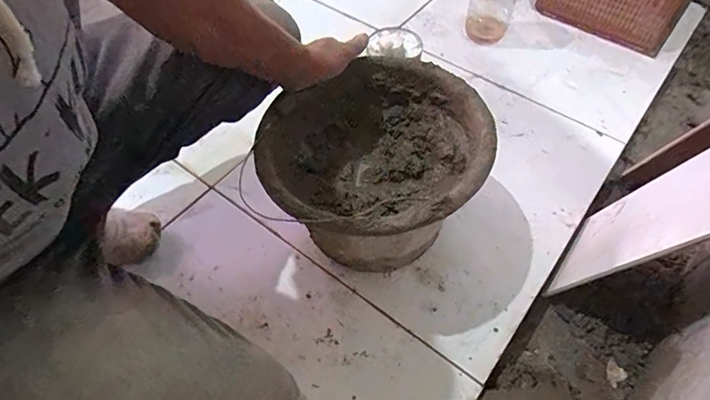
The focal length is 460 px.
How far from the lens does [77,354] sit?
0.278 meters

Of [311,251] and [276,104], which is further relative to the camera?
[311,251]

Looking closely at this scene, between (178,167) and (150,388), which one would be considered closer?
(150,388)

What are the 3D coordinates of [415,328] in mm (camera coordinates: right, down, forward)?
(81, 173, 613)

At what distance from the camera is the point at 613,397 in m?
0.596

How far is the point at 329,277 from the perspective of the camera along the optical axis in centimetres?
65.8

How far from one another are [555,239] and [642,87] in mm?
414

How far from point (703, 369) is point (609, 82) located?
0.618m

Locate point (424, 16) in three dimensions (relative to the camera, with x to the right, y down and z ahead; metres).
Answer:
(0.158, -0.419, 1.038)

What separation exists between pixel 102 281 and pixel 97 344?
0.290 feet

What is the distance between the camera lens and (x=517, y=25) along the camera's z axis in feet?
3.359

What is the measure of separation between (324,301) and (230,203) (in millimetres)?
232

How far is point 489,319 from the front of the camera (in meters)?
0.622

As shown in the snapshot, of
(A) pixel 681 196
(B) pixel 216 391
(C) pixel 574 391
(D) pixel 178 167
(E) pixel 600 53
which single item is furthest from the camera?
(E) pixel 600 53

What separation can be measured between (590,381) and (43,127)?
0.676m

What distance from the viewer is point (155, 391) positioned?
26.4cm

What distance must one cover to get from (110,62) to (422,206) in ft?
1.104

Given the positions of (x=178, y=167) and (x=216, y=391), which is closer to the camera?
(x=216, y=391)

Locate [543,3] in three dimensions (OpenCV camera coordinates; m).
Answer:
(0.462, -0.482, 1.114)

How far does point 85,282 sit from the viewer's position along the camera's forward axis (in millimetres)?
351

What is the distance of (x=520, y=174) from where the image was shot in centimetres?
76.0

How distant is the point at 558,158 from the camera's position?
784mm

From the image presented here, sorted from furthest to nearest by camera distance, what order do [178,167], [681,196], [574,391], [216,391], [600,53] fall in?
[600,53]
[178,167]
[574,391]
[681,196]
[216,391]
